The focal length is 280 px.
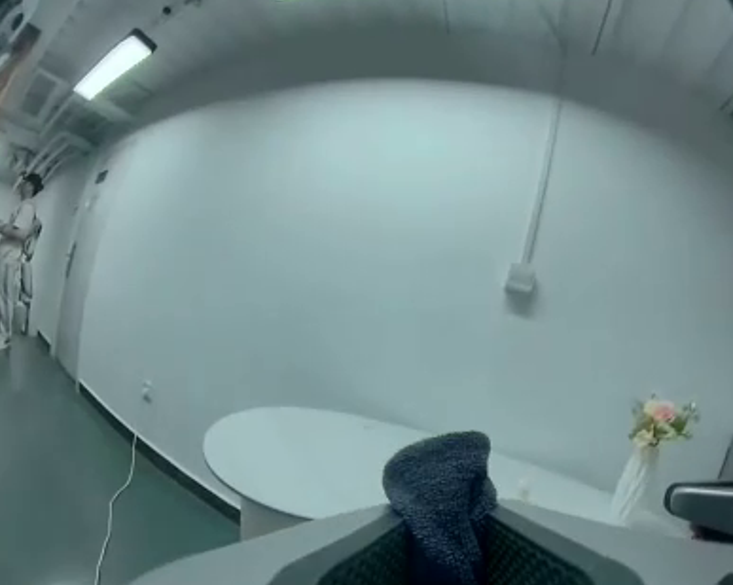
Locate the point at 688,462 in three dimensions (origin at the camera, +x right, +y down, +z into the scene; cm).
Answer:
(111.9, 54.8, 46.8)

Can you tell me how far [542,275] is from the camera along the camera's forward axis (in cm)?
84.6

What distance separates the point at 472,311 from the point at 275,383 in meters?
0.811

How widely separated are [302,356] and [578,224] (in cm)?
112.9

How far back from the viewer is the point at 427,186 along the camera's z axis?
107.0 centimetres

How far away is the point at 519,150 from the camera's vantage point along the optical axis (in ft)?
3.208

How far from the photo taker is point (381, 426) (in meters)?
0.834

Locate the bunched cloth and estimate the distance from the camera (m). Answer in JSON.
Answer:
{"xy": [442, 510], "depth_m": 0.068}

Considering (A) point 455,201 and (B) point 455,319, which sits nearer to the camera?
(B) point 455,319

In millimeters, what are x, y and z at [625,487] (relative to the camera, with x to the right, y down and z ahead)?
(530, 390, 337)

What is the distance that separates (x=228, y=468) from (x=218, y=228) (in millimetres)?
1256

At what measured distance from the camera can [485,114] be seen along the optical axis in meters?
1.065

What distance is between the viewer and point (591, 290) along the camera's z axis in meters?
0.771

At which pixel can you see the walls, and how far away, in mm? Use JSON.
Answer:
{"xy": [313, 243], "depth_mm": 1190}

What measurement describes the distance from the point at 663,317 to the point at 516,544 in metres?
1.130

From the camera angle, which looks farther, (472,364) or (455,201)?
(455,201)

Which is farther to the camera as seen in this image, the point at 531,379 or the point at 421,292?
the point at 421,292

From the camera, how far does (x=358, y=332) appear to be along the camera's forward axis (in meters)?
1.037

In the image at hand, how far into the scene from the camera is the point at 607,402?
26.11 inches
